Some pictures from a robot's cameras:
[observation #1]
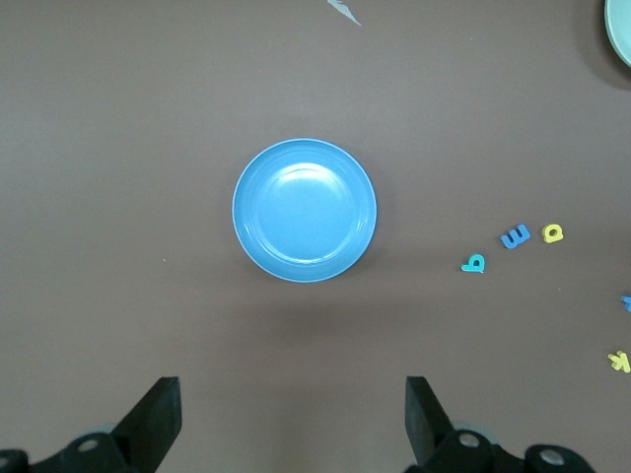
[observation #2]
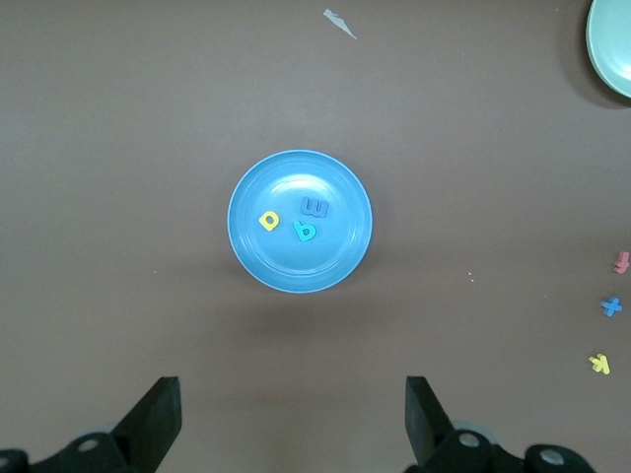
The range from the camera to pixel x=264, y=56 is 50.9 centimeters.
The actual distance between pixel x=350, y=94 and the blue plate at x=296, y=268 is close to 25.3 centimeters.
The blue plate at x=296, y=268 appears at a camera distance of 54.9 centimeters.
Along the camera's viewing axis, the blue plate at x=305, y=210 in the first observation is 54.0 centimeters out.
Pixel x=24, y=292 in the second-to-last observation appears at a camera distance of 58.1 centimeters.
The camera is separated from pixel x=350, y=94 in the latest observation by 52.1 centimeters.
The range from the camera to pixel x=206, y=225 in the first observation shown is 55.4 centimeters.
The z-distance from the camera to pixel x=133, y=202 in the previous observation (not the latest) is 55.2 centimeters.
